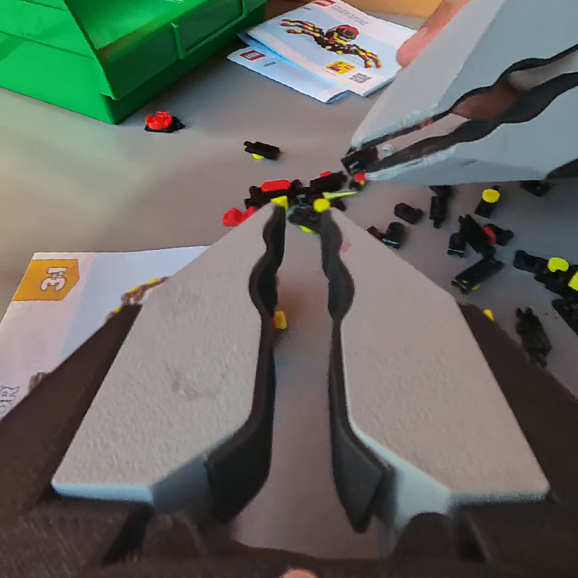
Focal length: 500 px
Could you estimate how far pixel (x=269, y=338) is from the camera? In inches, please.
It's roughly 3.5 in from the lens.
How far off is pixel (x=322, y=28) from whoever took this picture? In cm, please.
Its depth is about 38.7 cm.
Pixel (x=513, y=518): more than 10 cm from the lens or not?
No
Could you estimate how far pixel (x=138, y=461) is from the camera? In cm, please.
7.0 cm or so.
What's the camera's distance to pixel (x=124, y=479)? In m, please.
Pixel (x=124, y=479) sits about 0.068 m away.
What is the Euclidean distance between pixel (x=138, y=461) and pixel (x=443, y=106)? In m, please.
That's roughly 0.123 m.
